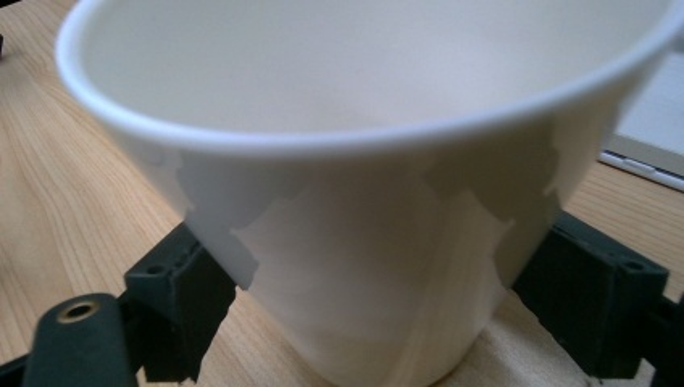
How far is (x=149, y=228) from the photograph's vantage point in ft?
0.510

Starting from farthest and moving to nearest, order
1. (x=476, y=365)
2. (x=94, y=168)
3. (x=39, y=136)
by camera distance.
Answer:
(x=39, y=136), (x=94, y=168), (x=476, y=365)

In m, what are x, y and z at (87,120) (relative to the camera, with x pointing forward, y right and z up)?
(0.218, -0.159, 0.046)

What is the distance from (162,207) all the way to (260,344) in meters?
0.084

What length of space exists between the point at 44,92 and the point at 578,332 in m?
0.330

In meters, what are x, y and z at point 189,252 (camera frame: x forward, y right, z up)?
(0.070, -0.030, -0.012)

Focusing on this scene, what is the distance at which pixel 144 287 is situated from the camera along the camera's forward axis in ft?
0.203

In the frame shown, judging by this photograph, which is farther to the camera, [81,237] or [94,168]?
[94,168]

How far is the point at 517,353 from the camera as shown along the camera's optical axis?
0.109 metres

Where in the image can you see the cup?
(363, 200)

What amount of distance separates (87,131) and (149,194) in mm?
81

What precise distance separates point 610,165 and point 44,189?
0.270 meters

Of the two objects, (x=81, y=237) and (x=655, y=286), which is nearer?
(x=655, y=286)

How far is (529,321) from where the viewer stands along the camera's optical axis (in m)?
0.114

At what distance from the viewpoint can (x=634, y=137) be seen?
0.446 feet

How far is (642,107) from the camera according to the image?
14.6cm

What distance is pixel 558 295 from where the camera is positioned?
74 mm

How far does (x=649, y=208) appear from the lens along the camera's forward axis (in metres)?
0.134
